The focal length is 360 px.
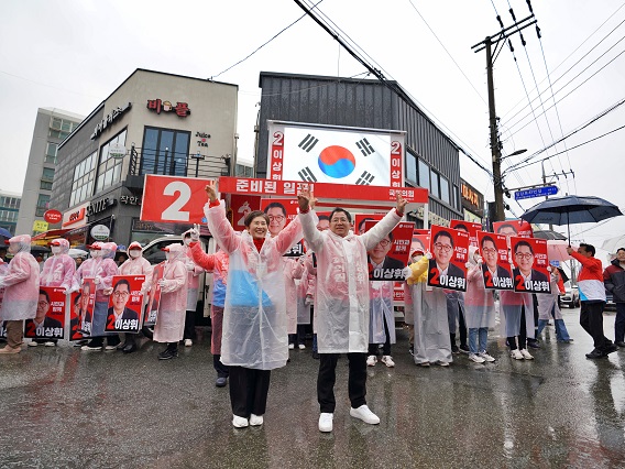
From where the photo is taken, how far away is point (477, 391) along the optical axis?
3.94m

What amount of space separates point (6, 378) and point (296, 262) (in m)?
3.60

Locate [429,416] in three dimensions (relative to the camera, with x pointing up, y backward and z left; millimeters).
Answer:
(-1578, -3140, -1017)

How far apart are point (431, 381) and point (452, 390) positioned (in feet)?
1.28

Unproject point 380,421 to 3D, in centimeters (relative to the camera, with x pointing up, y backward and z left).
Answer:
(-155, -301, -56)

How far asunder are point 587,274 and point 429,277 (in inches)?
125

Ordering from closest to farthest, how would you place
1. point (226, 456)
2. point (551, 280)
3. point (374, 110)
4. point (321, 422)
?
point (226, 456) → point (321, 422) → point (551, 280) → point (374, 110)

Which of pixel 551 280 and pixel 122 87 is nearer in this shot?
pixel 551 280

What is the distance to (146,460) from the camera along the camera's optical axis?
2.30m

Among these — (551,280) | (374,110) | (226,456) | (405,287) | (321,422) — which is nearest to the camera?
(226,456)

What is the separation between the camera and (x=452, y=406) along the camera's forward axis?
134 inches

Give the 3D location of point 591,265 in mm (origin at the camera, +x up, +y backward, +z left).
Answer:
(-524, -6044, -4684)

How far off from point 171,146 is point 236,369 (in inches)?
627

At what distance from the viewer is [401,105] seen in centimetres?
1668

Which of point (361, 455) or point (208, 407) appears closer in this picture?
point (361, 455)

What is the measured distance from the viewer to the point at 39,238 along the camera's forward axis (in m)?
19.6

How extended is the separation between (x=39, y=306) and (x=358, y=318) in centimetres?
572

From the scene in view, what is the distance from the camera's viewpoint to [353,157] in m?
9.38

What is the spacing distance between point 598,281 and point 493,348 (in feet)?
6.85

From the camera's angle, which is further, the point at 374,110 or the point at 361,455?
the point at 374,110

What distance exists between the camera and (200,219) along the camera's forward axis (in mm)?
7125

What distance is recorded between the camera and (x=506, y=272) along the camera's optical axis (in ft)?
18.1

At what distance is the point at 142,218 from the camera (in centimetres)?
693
